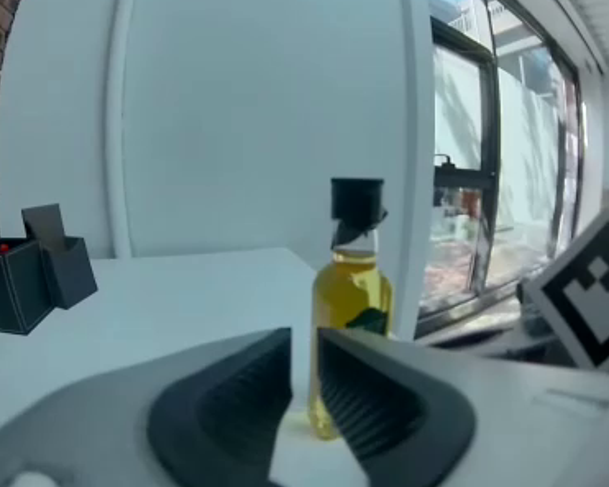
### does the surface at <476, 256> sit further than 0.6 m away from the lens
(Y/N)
Y

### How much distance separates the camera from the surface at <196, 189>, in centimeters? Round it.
58 cm

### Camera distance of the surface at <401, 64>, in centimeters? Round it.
67 cm

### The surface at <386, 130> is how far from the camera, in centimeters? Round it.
71 cm

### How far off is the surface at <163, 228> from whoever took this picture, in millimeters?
575 mm

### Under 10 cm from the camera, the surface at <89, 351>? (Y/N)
N

